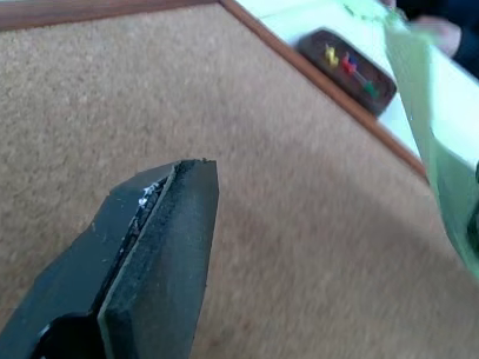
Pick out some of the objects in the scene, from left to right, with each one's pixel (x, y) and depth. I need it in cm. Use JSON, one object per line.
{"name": "colorful push pin", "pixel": [331, 57], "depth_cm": 38.3}
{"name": "colorful push pin", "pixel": [348, 65], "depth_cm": 39.1}
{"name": "brown tray", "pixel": [358, 77], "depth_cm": 38.4}

